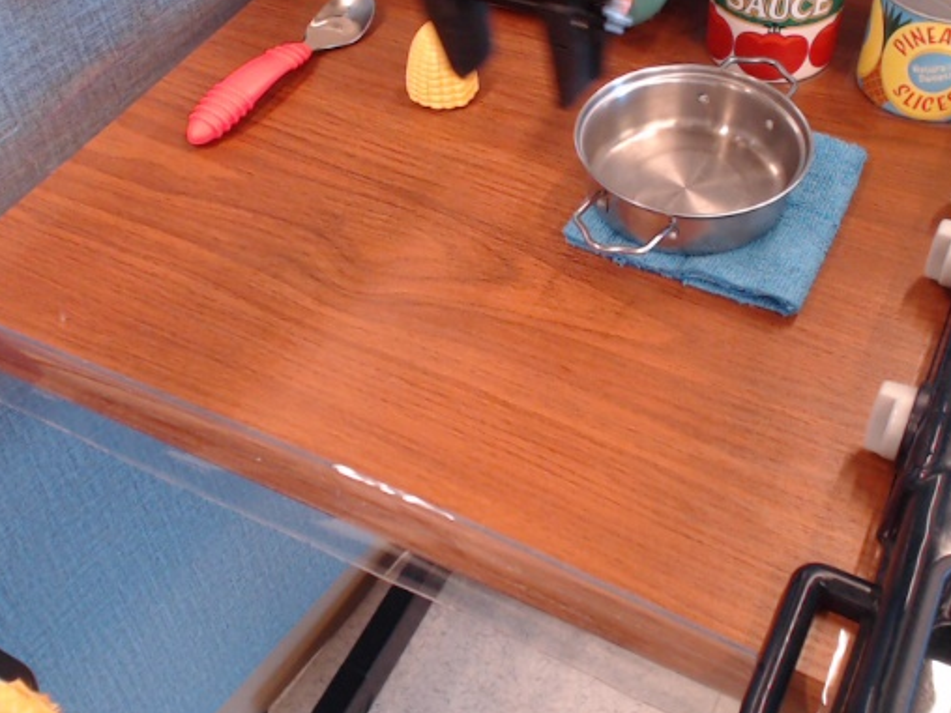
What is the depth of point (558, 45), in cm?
44.5
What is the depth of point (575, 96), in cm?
46.2
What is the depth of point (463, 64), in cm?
49.7
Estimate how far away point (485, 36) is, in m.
0.50
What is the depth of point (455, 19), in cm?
48.4
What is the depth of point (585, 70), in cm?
46.8
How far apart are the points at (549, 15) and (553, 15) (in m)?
0.002
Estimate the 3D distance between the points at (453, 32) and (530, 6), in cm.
4.5
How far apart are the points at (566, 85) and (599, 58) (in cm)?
2.3
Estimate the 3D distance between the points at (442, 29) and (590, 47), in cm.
6.4
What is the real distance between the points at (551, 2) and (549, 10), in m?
0.003
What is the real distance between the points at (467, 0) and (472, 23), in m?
0.01
